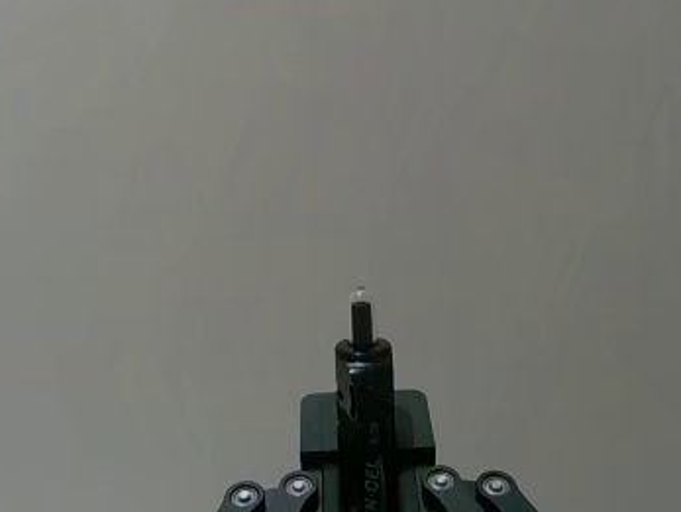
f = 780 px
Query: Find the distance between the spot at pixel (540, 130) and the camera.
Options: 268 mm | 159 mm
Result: 268 mm
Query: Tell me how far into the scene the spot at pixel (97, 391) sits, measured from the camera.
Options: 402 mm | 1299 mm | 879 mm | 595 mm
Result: 402 mm
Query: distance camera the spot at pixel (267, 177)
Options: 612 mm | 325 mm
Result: 325 mm
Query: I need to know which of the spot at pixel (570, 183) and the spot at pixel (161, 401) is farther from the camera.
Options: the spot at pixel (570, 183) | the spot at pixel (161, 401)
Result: the spot at pixel (161, 401)
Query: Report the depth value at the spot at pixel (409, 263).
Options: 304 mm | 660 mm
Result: 304 mm
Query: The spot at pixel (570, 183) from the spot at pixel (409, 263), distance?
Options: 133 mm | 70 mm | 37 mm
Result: 70 mm
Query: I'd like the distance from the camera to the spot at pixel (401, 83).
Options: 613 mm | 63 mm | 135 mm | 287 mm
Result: 287 mm
